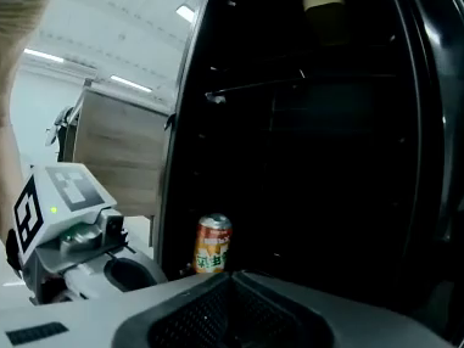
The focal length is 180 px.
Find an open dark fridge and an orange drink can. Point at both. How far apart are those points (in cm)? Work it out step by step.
Open dark fridge: at (333, 116), depth ≈ 43.1 cm
Orange drink can: at (212, 243), depth ≈ 31.9 cm
Difference across the image ≈ 41.0 cm
Depth difference = 43.1 - 31.9 = 11.2 cm
Straight-line distance = √(difference across the image² + depth difference²) = √(41.0² + 11.2²) = 42.5 cm
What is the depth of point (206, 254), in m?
0.321
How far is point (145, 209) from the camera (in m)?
0.958
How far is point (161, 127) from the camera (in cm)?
98.0
